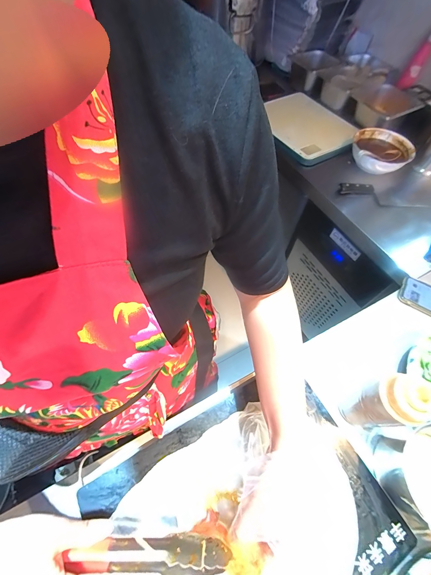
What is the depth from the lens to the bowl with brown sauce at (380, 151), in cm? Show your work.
Edge pixels: (352, 151), (415, 151)
Real size across the view ≈ 19.6 cm
Size in the image = 415 − 352 = 63 px
Focal length ≈ 260 px
Distance = focal length × real size ÷ size in the image = 260 × 19.6 ÷ 63 = 80.9 cm
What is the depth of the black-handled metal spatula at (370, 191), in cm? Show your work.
Edge pixels: (342, 183), (430, 208)
Real size across the view ≈ 26.2 cm
Size in the image = √((430 − 342)² + (208 − 183)²) = 91 px
Distance = focal length × real size ÷ size in the image = 260 × 26.2 ÷ 91 = 74.9 cm
